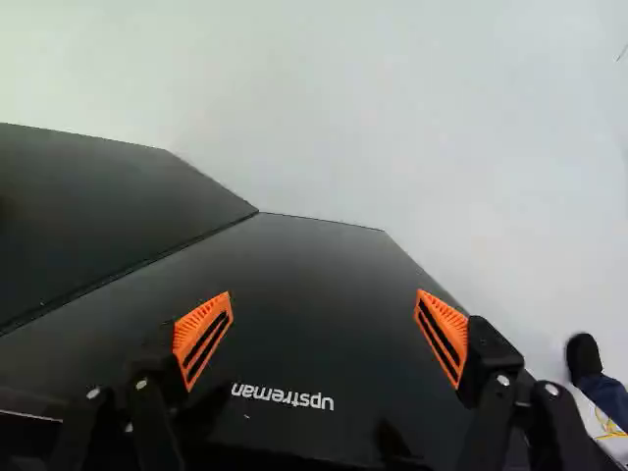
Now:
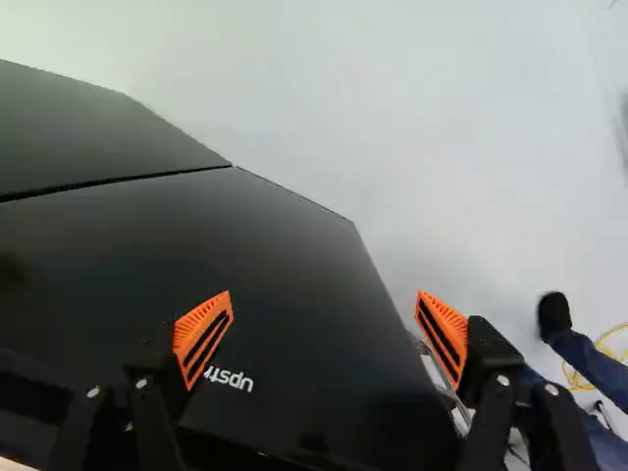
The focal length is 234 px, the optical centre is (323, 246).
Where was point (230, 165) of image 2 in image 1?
[257, 211]
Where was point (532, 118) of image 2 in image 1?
[546, 163]
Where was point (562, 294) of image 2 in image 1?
[590, 336]
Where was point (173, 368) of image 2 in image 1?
on the gripper
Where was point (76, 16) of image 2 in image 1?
[123, 80]
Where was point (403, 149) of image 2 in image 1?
[420, 195]
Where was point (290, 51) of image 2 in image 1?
[314, 111]
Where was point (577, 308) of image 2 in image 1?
[607, 350]
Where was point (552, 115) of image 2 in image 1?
[567, 160]
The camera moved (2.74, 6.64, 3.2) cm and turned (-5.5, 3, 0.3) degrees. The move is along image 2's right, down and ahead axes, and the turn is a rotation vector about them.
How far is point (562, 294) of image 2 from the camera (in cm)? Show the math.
Same point in image 1: (590, 336)
Lens distortion: too large to triangulate
Estimated depth ≈ 101.7 cm
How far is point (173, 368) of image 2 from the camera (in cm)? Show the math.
Same point in image 1: it moves with the camera, so can't triangulate
Estimated depth ≈ 11.2 cm
